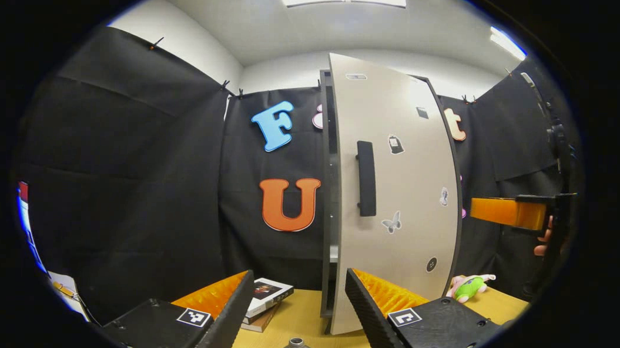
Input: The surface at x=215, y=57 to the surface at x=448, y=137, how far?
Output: That's roughly 216.7 cm.
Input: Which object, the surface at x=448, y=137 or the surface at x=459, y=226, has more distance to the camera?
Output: The surface at x=448, y=137 lies farther out.
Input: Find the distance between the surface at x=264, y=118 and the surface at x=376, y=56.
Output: That's roughly 158.3 cm.
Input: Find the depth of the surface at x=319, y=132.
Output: Looks like 100.1 cm.
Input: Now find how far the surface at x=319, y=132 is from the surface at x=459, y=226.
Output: Looks like 83.1 cm.
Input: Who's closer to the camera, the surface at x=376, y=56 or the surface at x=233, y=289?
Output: The surface at x=233, y=289 sits closer.
